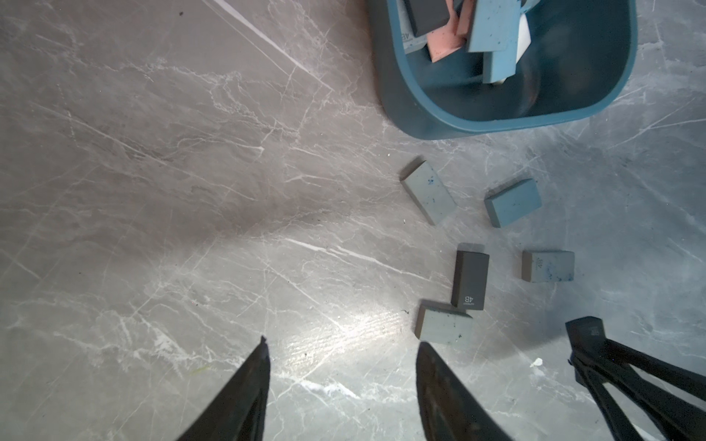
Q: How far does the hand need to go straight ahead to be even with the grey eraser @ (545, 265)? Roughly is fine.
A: The approach depth from the fingertips to the grey eraser @ (545, 265) is about 11 centimetres.
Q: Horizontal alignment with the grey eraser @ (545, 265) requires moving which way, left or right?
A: From the hand's current position, the grey eraser @ (545, 265) is to the right.
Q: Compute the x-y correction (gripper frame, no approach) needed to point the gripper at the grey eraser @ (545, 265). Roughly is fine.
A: The sideways and vertical offset from the gripper's axis to the grey eraser @ (545, 265) is 18 centimetres right and 5 centimetres down.
